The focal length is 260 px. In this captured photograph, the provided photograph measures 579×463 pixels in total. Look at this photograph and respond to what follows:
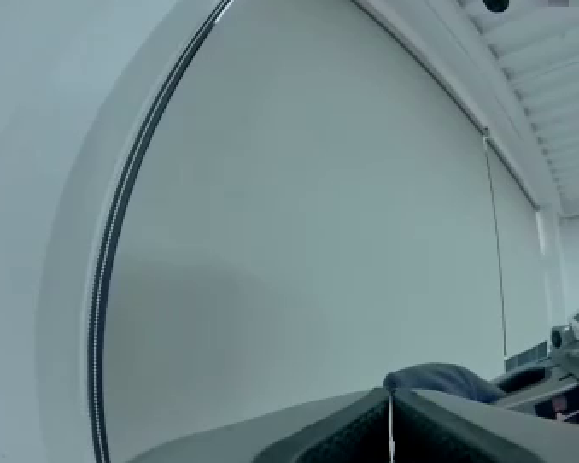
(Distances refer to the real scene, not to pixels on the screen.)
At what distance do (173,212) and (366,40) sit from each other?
1.119m

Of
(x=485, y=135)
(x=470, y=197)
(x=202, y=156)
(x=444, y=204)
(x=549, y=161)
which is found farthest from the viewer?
(x=549, y=161)

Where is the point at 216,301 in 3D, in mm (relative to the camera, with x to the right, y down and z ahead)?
(-148, 133, 517)

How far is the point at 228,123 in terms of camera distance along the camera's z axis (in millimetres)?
622

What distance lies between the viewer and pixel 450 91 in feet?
4.563

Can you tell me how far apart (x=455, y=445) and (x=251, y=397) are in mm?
532

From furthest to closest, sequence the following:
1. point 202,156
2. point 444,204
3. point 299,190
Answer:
point 444,204
point 299,190
point 202,156

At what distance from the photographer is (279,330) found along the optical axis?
55.5 cm

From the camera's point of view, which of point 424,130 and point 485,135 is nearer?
point 424,130

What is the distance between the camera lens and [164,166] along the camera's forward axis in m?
0.535

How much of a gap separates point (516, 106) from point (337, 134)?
6.513ft

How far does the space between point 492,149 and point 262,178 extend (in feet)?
6.855

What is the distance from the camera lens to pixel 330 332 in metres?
0.607

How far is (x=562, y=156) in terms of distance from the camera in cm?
174.7

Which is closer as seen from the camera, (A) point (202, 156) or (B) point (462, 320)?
(A) point (202, 156)

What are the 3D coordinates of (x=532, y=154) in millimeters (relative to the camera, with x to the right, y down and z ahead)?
(2341, -895, 1790)

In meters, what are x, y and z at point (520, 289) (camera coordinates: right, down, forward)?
(1.672, 0.414, 1.345)

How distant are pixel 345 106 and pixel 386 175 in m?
0.277

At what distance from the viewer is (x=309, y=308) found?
601 mm

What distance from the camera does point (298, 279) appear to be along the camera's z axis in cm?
60.8

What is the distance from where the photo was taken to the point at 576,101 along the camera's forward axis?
3.877 feet

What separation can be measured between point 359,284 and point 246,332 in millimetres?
331

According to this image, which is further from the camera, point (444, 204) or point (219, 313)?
point (444, 204)
